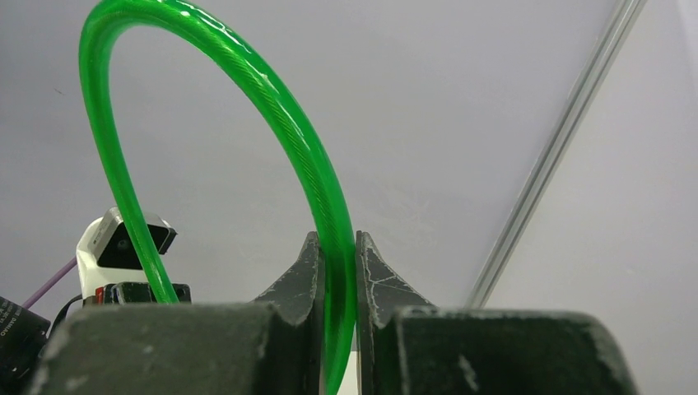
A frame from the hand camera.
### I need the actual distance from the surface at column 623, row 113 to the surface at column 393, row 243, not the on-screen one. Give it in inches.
19.2

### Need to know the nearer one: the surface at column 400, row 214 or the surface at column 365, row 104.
surface at column 365, row 104

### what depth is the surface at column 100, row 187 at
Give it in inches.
20.8

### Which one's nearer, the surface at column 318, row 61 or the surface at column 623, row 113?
surface at column 318, row 61

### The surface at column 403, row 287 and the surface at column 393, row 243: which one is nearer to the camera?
surface at column 403, row 287

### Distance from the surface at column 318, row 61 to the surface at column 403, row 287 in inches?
20.0

